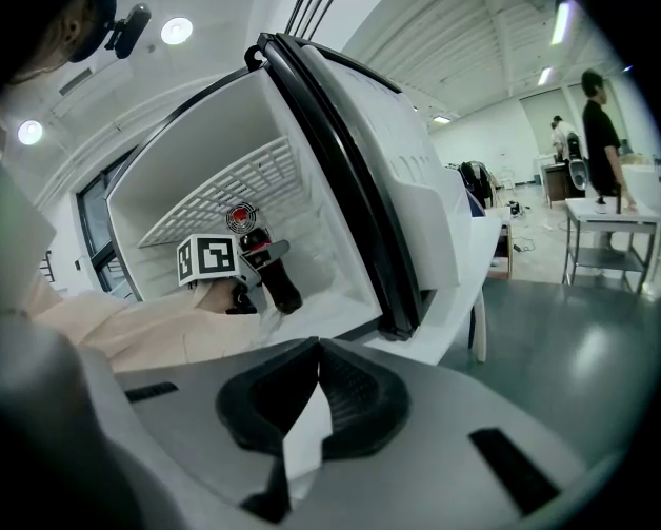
In camera coordinates, the white fridge floor located at (x=321, y=294) has a depth of 0.366 metres.
Between the surface at (x=332, y=200) and the surface at (x=333, y=158), the lens is nearest to the surface at (x=333, y=158).
Looking at the surface at (x=261, y=152) and the surface at (x=286, y=156), the camera sits closer to the surface at (x=261, y=152).
For the surface at (x=222, y=176) versus the surface at (x=438, y=236), closer to the camera is the surface at (x=438, y=236).
The z-distance from the camera to the surface at (x=275, y=371) is 0.064 metres.
